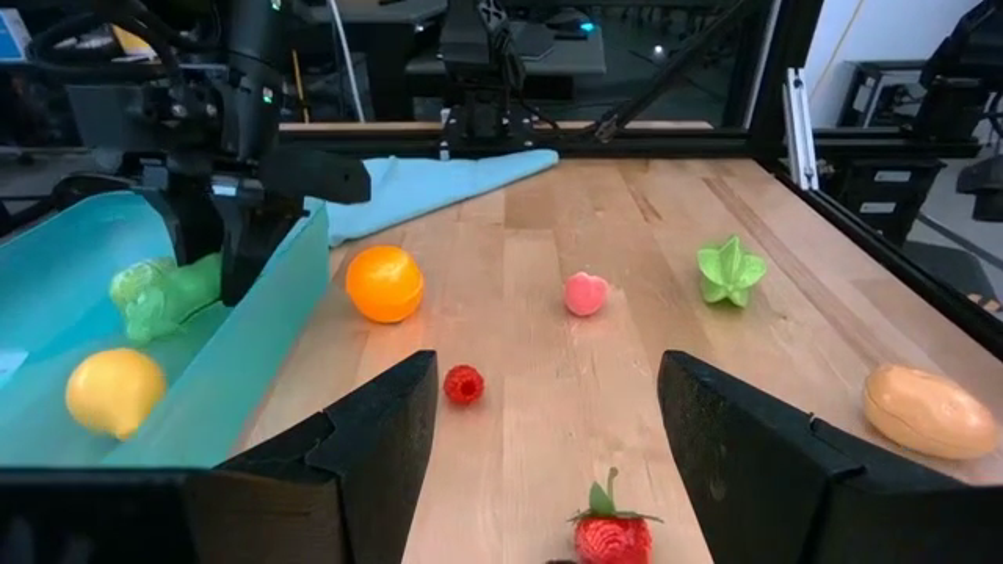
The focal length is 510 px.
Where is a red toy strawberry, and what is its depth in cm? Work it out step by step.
Location: (611, 531)
Edge pixels: (575, 516), (648, 516)
Size in pixels = 648 - 575 = 73 px
Real size: about 3.0 cm
Depth = focal length * real size / size in pixels = 510 * 3.0 / 73 = 21.0 cm
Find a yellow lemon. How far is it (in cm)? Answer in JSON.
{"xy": [116, 386], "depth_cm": 25.8}
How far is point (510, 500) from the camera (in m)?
0.25
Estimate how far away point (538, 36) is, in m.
1.07
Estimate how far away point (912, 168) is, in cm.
67.4
